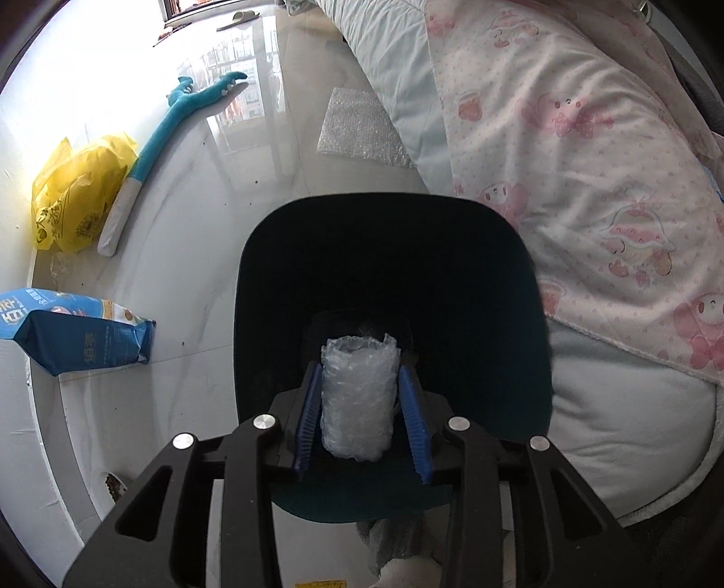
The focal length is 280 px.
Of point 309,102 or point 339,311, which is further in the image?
point 309,102

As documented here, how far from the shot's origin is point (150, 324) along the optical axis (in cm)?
40.4

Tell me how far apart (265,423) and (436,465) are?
5.3 centimetres

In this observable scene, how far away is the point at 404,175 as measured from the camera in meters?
0.549

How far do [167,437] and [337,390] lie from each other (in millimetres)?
463

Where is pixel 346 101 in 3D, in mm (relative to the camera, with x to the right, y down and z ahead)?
(-34, -527, 601)

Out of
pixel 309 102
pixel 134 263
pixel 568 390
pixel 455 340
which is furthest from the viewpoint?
pixel 309 102

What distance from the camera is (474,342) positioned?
0.946ft

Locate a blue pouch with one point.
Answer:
[76,339]

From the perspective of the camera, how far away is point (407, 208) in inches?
7.99

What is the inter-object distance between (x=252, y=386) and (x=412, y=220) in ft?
0.559

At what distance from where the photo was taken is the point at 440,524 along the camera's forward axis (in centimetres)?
38.4

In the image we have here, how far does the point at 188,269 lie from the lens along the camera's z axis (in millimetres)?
446

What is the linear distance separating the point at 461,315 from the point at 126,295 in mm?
595

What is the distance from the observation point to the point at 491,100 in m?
0.178

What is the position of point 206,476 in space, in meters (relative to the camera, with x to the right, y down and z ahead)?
(-0.047, 0.054, 0.062)

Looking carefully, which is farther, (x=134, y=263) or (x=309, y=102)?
(x=309, y=102)

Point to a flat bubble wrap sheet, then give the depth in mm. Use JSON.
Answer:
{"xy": [357, 131], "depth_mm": 571}

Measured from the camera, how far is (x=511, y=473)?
62 mm

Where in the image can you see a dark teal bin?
(452, 253)

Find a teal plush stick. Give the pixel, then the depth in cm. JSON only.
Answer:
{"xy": [150, 149], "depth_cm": 46.2}

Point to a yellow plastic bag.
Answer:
[76,199]
